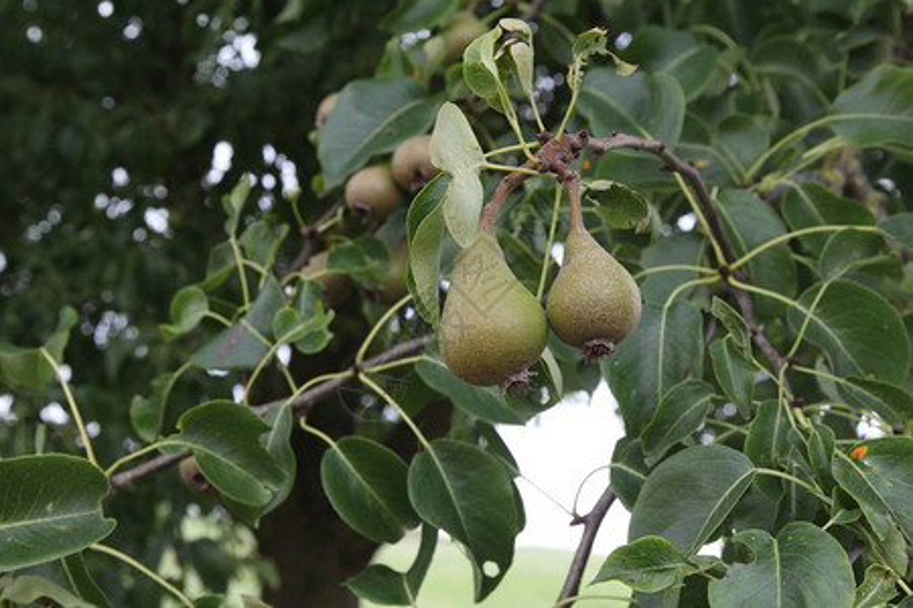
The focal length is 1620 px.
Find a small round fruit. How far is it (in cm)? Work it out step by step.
Location: (372, 193)
Opposite edges: (349, 207), (392, 179)
Span in the image = √((392 − 349)² + (207 − 179)²) = 51 px
Physical span ≈ 2.8 cm
Distance = focal length × physical span / span in the image = 1620 × 2.8 / 51 = 88.9 cm
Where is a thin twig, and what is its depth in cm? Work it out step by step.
Location: (297, 408)
Opposite edges: (114, 485), (431, 339)
Span in the image = √((431 − 114)² + (485 − 339)²) = 349 px
Physical span ≈ 16.9 cm
Distance = focal length × physical span / span in the image = 1620 × 16.9 / 349 = 78.4 cm
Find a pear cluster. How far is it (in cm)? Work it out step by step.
Location: (520, 321)
Opposite edges: (441, 331), (638, 288)
Span in the image = √((638 − 441)² + (331 − 288)²) = 202 px
Physical span ≈ 7.2 cm
Distance = focal length × physical span / span in the image = 1620 × 7.2 / 202 = 57.7 cm
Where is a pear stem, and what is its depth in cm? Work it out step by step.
Location: (575, 203)
Opposite edges: (575, 173), (577, 230)
Span in the image = √((577 − 575)² + (230 − 173)²) = 57 px
Physical span ≈ 2.0 cm
Distance = focal length × physical span / span in the image = 1620 × 2.0 / 57 = 56.8 cm
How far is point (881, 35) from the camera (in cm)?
101.6
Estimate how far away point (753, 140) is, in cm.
85.1
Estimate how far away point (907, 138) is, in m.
0.83
